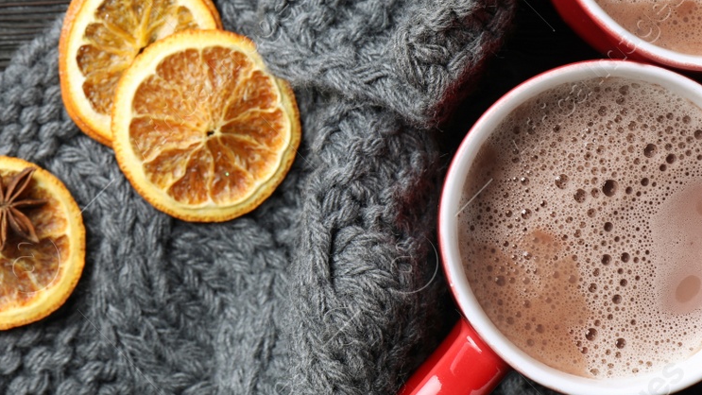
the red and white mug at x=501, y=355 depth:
0.28 m
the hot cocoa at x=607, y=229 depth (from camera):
0.29 m
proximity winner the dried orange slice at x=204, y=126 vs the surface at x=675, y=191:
The surface at x=675, y=191
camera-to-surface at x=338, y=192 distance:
0.32 m
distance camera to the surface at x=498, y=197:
0.29 m
